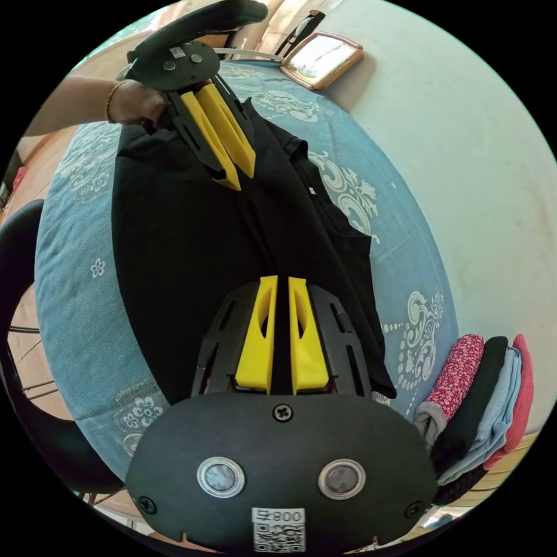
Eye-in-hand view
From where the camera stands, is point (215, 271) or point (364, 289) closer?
point (215, 271)
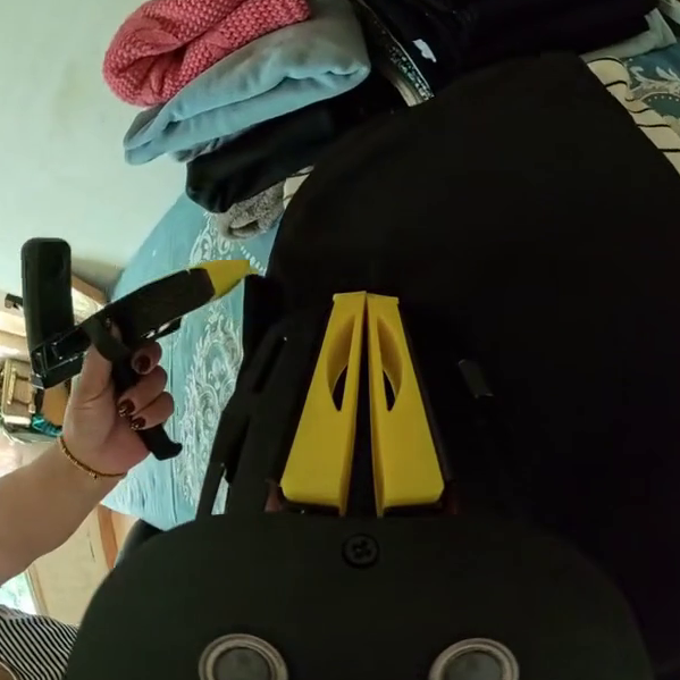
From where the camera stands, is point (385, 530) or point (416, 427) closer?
point (385, 530)
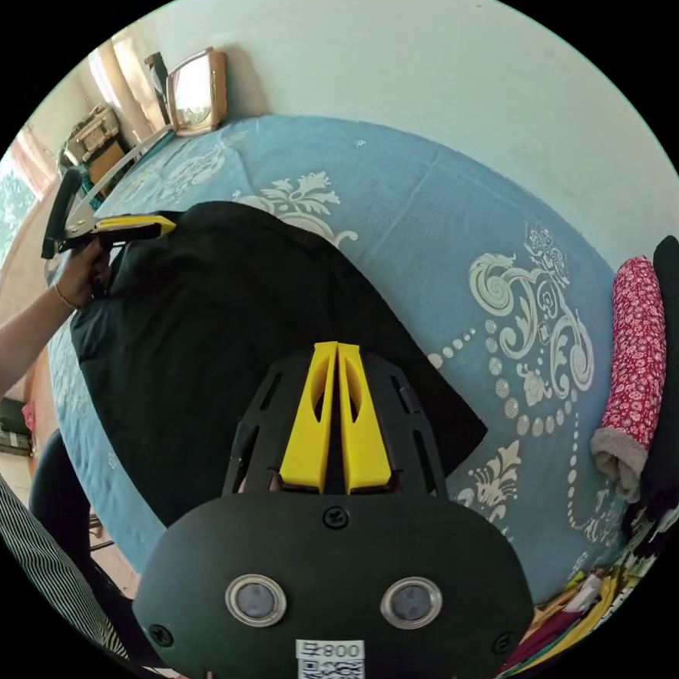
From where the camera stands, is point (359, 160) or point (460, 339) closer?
point (460, 339)
